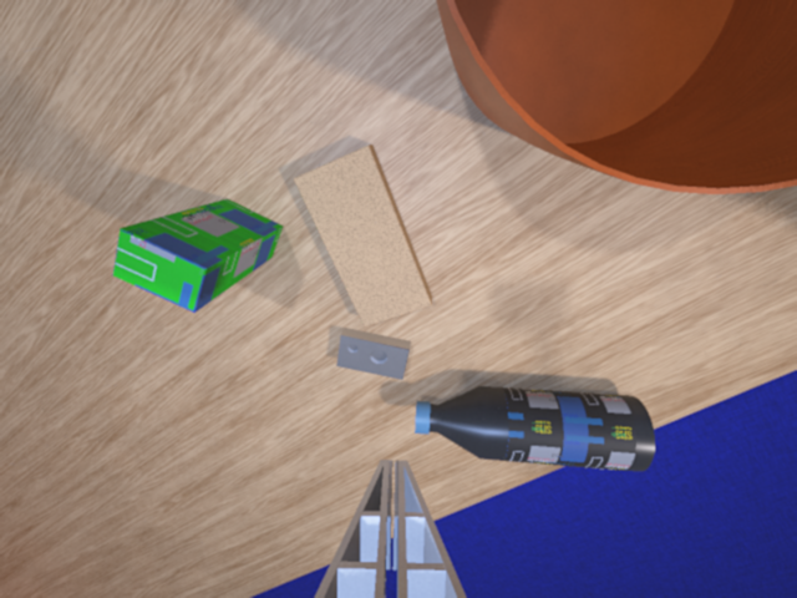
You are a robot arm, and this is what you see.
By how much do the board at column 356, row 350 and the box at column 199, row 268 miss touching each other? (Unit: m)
0.09
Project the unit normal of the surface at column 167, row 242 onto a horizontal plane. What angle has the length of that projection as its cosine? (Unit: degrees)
1
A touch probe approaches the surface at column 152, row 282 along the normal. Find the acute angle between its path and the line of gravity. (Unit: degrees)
0
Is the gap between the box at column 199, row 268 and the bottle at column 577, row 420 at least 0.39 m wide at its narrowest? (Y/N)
N
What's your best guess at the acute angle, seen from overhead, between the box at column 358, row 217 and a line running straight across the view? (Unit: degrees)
68
